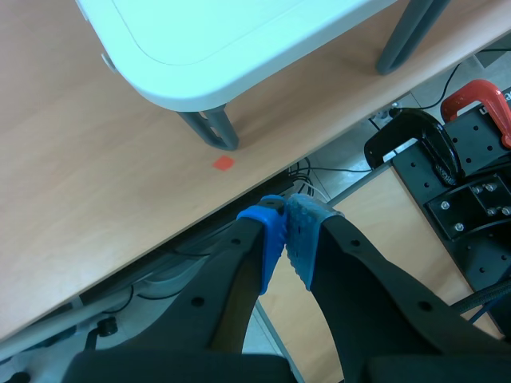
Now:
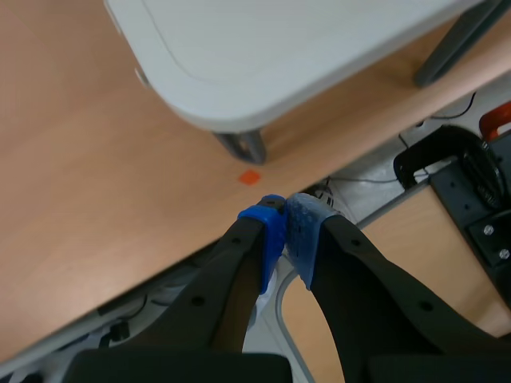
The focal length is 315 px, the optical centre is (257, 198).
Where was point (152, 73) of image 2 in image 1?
[117, 56]
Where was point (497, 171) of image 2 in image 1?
[451, 150]
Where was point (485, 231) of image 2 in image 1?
[442, 207]
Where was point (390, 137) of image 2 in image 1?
[356, 122]
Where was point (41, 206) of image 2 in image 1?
[19, 197]
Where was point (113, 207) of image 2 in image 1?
[92, 196]
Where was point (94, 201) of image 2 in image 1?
[72, 190]
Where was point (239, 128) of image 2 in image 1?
[202, 108]
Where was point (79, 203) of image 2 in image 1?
[57, 193]
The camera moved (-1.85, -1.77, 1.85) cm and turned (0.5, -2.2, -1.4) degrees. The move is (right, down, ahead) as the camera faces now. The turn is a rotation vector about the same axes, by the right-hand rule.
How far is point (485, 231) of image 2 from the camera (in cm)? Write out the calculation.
Same point in image 1: (442, 207)
Lens distortion: small
Without the rotation = (442, 207) rotated by (-0.5, 2.2, 1.4) degrees = (458, 215)
Shift in x = 458 - 485 = -27 px
Pixels from centre = 458 - 257 = 201 px
Depth = (focal length × move right - pixels from centre × move ahead) / shift = (315 × (-1.85) - 201 × 1.85) / (-27) = (-582.75 - 371.85) / (-27) = -954.6 / (-27) = 35.4 cm
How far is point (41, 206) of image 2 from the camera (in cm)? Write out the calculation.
Same point in image 1: (19, 197)
Lens distortion: small
Without the rotation = (19, 197) rotated by (-0.5, 2.2, 1.4) degrees = (38, 194)
Shift in y = 194 - 206 = -12 px
Pixels from centre = 194 - 198 = -4 px
Depth = (focal length × move down - pixels from centre × move ahead) / shift = (315 × (-1.77) - (-4) × 1.85) / (-12) = (-557.55 - (-7.4)) / (-12) = -550.15 / (-12) = 45.8 cm
